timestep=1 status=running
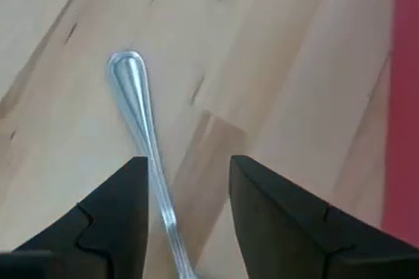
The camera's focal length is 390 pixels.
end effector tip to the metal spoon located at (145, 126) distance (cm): 9.8
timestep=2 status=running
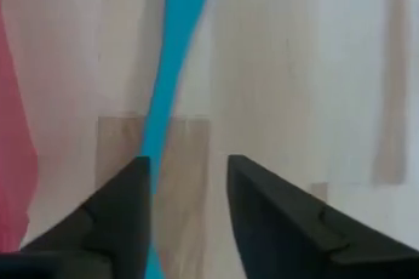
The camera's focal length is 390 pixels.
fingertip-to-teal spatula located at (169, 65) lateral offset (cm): 0.6 left
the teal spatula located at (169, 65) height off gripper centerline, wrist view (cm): 1.6 up
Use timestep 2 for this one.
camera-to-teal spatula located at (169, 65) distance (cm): 16.1
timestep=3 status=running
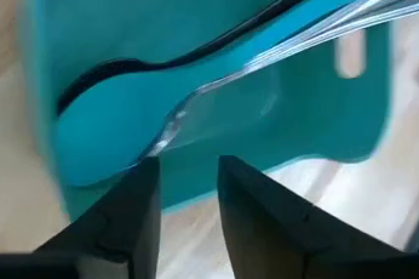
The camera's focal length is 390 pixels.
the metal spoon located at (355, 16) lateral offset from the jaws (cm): 7.1 right
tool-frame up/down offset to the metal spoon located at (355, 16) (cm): 3.5 up
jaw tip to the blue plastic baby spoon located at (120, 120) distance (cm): 5.0
